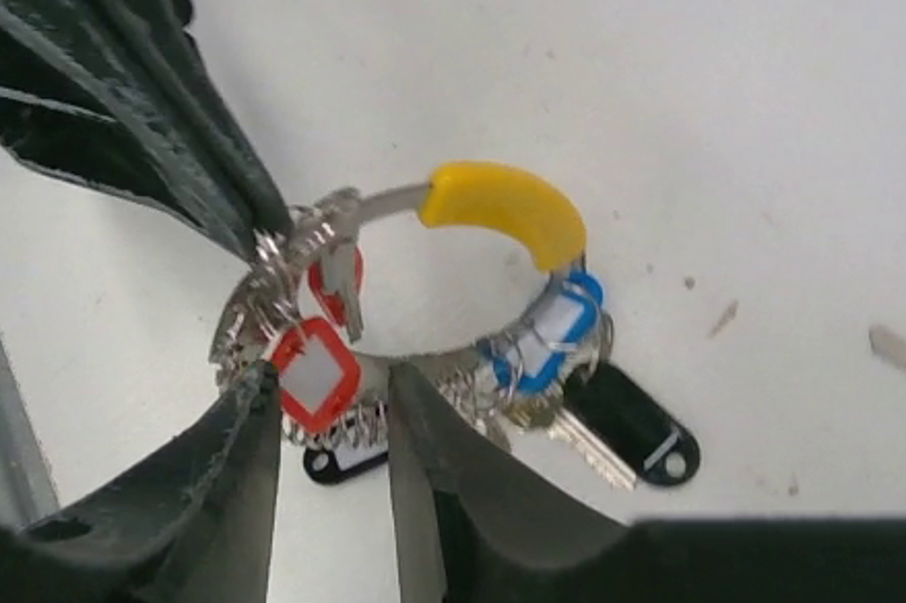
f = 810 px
Suppose a detector swapped the horizontal pixel positions of the black-tagged key near [607, 401] and the red key near [318, 366], with x growing rightward. Would the x-value it gives the red key near [318, 366] be too small or too large?
too large

If the arms must not cross, with one working from the image's left and the other from its right, which object goes to the left arm, the red key near [318, 366] or the black-tagged key near [607, 401]?
the red key

To get the black-tagged key near [607, 401] sharp after focusing on the red key near [318, 366], would the focus have to move closer in?
no

If the black-tagged key near [607, 401] is ranked as more distant from the camera than the red key near [318, 366], is that ranking wrong or correct?
correct

